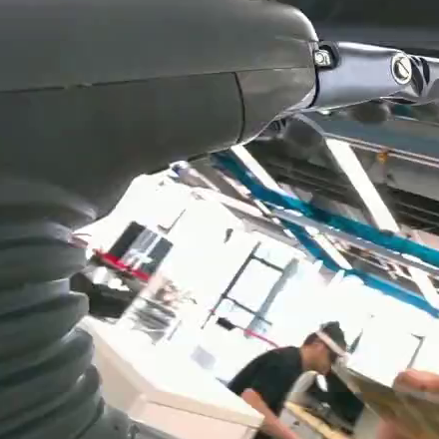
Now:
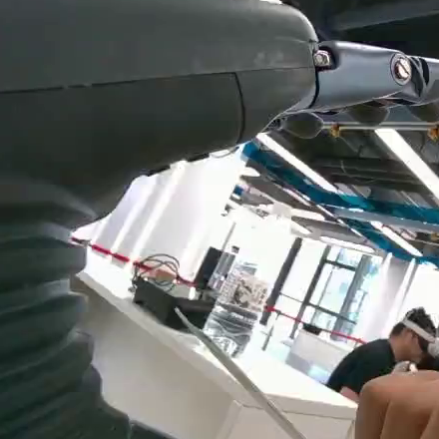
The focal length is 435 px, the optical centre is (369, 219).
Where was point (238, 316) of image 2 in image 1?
[158, 313]
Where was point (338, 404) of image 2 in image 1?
[237, 410]
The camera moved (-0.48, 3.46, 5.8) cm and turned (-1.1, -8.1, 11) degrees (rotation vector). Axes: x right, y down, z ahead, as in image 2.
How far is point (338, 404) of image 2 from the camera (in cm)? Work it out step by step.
Same point in image 1: (237, 410)
Lens distortion: small
With the camera's turn undone = (237, 410) rotated by (1.1, 8.1, -11) degrees = (339, 410)
Parallax in y = 410 - 404 = 6 px, too small to triangulate
Depth by eye ~ 55.4 cm
